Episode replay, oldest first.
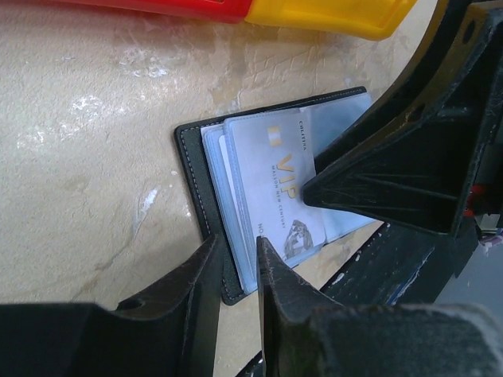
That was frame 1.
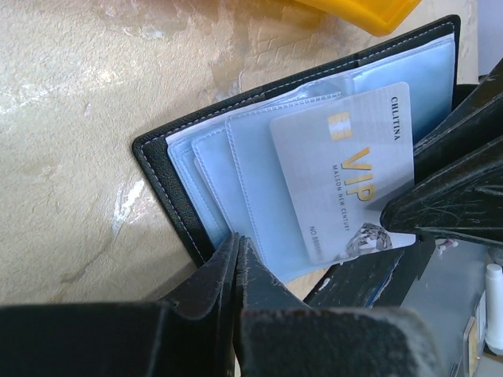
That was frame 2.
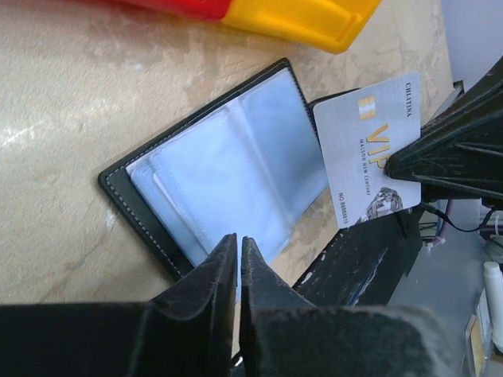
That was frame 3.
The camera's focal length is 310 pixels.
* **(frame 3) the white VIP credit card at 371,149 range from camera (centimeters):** 16.7
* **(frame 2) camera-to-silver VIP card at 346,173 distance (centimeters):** 13.4
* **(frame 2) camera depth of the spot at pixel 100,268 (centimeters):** 11.4
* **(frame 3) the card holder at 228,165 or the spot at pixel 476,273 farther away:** spot at pixel 476,273
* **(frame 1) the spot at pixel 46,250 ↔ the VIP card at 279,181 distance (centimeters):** 12.1
